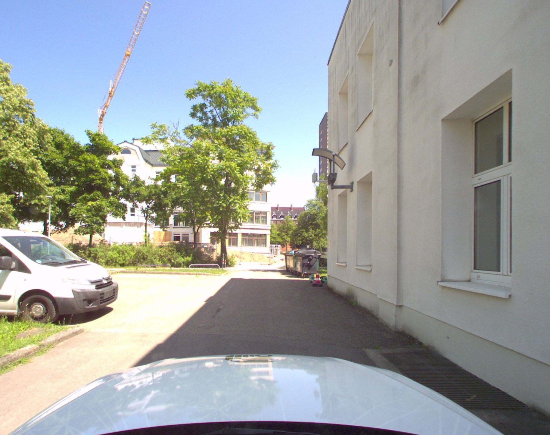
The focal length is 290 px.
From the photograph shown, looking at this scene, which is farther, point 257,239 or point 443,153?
point 257,239

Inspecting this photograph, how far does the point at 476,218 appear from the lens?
4.47 m

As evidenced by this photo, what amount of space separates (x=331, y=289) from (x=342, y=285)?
1.24m

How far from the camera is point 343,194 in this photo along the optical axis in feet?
33.1

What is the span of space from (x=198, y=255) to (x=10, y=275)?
677 inches

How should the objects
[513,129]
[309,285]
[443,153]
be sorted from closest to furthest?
[513,129], [443,153], [309,285]

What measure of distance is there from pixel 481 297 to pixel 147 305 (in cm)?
675

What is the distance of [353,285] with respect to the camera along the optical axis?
26.6 feet

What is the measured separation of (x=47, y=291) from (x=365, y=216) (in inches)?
297

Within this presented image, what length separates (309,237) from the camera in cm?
6215

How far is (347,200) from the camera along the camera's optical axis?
29.5 feet

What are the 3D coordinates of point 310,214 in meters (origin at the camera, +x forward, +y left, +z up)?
(64.47, -7.42, 0.39)

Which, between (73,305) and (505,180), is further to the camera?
(73,305)

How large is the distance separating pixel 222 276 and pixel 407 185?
1094 centimetres

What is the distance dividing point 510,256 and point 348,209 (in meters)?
5.75

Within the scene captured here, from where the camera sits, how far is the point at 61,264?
215 inches

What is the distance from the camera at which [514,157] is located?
3.22 metres

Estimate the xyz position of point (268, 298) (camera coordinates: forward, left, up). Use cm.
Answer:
(842, 22, -236)

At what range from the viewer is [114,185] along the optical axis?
21.2 metres

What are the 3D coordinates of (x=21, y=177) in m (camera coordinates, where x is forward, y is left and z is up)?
(18.12, 16.93, 2.65)

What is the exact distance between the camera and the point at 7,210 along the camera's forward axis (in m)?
13.2

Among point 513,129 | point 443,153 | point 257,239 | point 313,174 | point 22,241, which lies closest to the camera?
point 513,129

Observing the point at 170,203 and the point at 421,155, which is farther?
the point at 170,203
